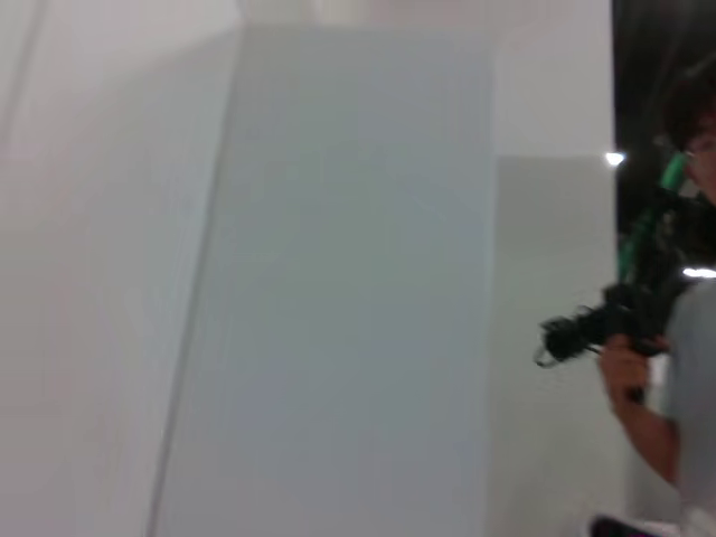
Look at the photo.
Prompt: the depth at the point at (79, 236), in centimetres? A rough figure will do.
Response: The point at (79, 236) sits about 66 cm away.

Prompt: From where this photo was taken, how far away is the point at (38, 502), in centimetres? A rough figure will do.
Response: That's 61 cm.

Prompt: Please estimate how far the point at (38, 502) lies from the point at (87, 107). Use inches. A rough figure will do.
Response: Close to 15 in.

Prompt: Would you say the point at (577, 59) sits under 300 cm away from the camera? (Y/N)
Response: Y

